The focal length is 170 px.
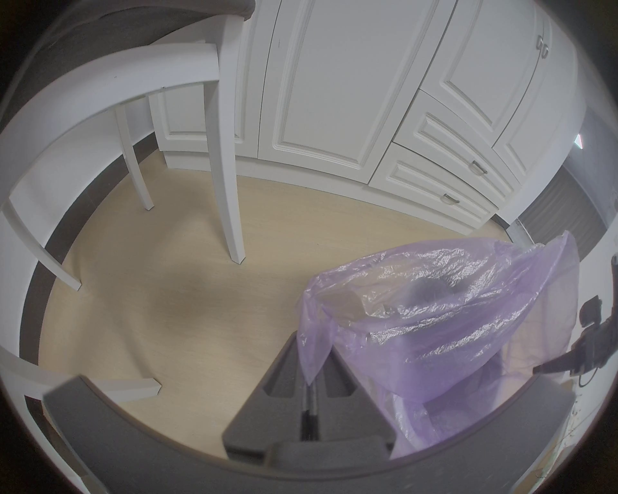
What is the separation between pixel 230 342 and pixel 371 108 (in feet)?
2.18

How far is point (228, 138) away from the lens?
0.16 meters

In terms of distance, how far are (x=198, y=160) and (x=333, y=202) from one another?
53.6 cm

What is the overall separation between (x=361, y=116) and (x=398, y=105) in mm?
114

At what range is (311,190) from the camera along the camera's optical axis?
613mm

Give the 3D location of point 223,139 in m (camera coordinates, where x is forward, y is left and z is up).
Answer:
(0.159, 0.099, 0.126)

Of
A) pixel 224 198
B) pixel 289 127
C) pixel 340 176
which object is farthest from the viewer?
pixel 340 176

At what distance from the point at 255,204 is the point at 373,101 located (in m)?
0.46

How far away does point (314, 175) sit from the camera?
1.863 feet

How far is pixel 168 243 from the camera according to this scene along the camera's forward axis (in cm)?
35.5

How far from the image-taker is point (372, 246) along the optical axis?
51.8 centimetres

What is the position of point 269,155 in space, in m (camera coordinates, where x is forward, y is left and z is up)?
(0.499, 0.129, 0.305)

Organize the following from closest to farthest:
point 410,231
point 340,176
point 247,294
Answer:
point 247,294 < point 340,176 < point 410,231

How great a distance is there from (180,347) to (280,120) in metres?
0.61

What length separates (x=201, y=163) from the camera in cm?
51.5

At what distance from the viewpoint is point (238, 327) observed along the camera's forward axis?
297 millimetres

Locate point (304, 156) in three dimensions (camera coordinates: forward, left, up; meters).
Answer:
(0.503, 0.015, 0.297)

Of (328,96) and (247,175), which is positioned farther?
(247,175)

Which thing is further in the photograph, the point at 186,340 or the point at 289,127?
the point at 289,127

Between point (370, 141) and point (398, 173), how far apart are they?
6.61 inches

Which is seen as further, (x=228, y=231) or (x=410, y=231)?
(x=410, y=231)

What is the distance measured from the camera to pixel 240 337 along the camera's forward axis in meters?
0.29

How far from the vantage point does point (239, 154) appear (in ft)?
1.61
